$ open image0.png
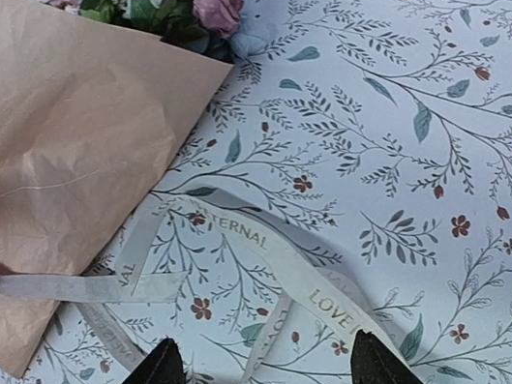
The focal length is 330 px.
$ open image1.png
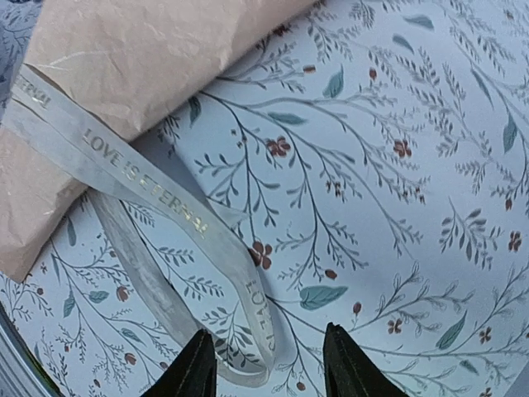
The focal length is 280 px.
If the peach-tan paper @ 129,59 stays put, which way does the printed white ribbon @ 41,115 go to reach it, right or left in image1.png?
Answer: right
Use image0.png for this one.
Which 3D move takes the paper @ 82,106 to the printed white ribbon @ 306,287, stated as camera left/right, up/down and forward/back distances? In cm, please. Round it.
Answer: right 16, down 13, back 0
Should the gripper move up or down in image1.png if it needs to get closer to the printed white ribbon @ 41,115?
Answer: up
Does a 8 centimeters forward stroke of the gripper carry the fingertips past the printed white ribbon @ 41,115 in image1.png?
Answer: No
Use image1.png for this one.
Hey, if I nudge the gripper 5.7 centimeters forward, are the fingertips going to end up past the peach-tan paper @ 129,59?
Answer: No
